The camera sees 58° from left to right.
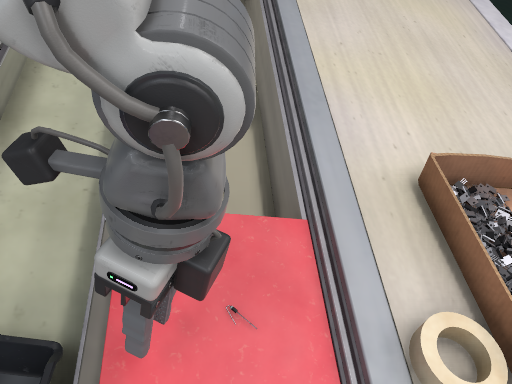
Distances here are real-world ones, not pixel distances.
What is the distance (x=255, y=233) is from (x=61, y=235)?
240 millimetres

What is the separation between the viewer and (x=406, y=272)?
1.695 ft

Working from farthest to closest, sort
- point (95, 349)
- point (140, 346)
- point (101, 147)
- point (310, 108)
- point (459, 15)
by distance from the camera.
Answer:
point (459, 15) → point (310, 108) → point (95, 349) → point (140, 346) → point (101, 147)

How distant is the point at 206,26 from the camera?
16.7 cm

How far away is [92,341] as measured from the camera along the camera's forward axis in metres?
0.418

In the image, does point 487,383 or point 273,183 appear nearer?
point 487,383

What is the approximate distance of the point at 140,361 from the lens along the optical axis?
41.1cm

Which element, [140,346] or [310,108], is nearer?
[140,346]

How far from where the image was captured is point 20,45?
0.159m

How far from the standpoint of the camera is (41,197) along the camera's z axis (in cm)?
59.9

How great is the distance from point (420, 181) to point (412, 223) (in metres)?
0.074

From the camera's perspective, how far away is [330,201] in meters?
0.566

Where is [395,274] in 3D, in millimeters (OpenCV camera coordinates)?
(154, 91, 511)

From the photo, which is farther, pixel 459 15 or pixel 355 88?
pixel 459 15

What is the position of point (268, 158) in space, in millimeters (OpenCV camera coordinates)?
(21, -56, 769)

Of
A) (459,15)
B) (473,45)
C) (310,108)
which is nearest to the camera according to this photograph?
(310,108)

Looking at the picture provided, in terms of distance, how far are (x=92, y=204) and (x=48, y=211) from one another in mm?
54

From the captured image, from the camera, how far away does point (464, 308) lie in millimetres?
501

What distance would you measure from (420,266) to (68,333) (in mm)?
394

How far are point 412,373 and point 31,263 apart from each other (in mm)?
428

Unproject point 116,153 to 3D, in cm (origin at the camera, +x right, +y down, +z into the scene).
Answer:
(-6.4, -1.8, 21.3)

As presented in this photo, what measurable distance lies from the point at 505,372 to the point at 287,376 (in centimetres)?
20.3

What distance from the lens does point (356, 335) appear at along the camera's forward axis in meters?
0.456
